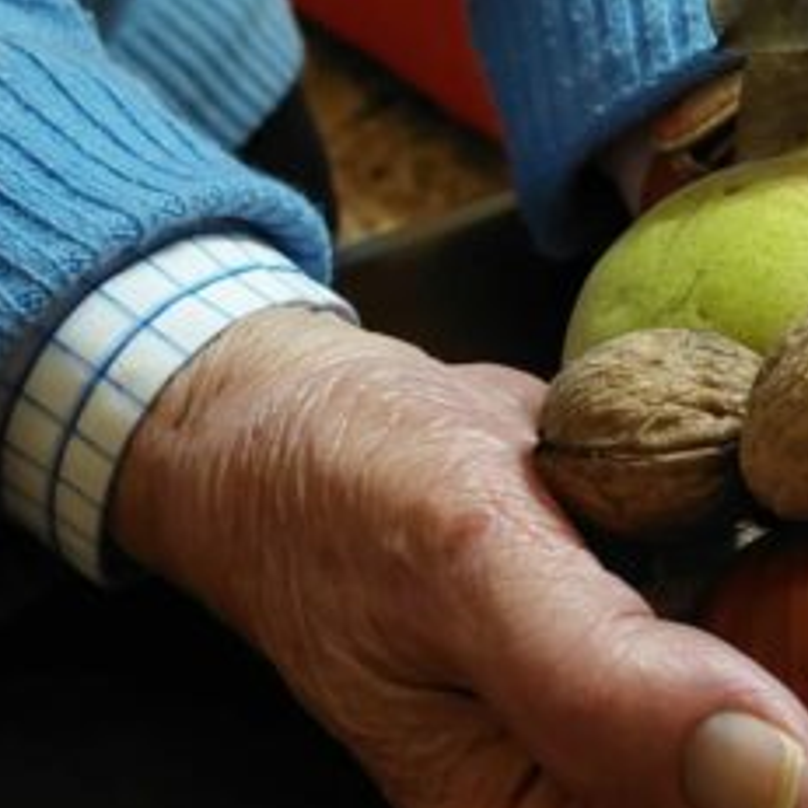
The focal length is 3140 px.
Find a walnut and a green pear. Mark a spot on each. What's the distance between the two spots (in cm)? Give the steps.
Walnut: at (648, 435), depth ≈ 44.9 cm
Green pear: at (806, 243), depth ≈ 48.3 cm
Difference across the image ≈ 3.6 cm
Depth difference = 48.3 - 44.9 = 3.4 cm
Distance = √(difference across the image² + depth difference²) = √(3.6² + 3.4²) = 5.0 cm
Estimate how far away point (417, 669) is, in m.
0.462
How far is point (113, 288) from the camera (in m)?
0.513
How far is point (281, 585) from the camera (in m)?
0.486
